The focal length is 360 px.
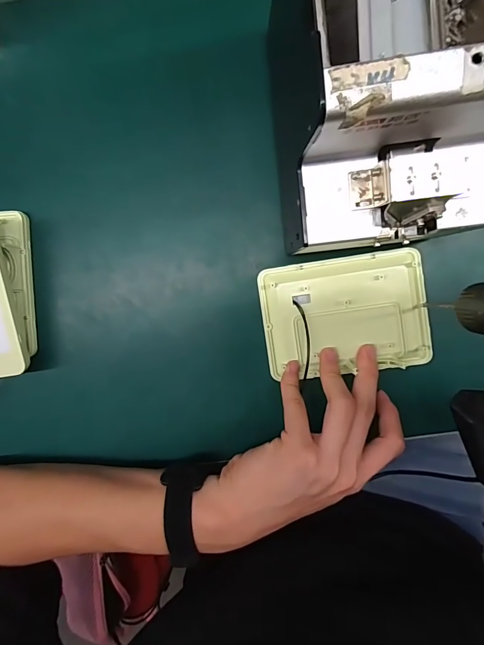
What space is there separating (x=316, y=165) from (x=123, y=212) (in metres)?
0.18

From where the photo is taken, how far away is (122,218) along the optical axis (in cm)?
31.9

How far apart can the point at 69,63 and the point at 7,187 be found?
126 millimetres

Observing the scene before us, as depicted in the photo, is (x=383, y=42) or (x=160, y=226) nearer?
(x=383, y=42)

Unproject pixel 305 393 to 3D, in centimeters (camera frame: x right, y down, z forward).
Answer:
(5.0, 5.8, 30.7)

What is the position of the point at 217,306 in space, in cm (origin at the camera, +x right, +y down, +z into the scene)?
(-2.4, -1.5, 32.5)

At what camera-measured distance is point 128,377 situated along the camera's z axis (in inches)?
13.08

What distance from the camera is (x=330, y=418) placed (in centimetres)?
27.7

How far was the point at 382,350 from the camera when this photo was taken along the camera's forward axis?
1.050ft

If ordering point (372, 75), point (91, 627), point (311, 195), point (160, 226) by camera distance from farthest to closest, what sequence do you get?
point (91, 627) → point (160, 226) → point (311, 195) → point (372, 75)

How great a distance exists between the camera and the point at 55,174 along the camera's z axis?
30.9 cm

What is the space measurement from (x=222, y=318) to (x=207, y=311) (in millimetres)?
14

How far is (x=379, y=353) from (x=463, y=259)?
0.11 m

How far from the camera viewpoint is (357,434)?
11.20 inches

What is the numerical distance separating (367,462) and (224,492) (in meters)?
0.11

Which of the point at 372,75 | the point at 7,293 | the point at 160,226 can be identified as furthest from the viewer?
the point at 160,226

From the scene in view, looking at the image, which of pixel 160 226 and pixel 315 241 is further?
pixel 160 226

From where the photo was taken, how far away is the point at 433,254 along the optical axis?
0.33 meters

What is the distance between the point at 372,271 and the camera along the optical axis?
0.31 meters

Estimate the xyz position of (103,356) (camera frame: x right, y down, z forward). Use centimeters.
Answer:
(-13.1, 3.2, 32.7)

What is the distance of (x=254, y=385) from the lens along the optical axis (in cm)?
34.3

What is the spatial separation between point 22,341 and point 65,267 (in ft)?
0.25

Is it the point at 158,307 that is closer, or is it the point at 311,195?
the point at 311,195
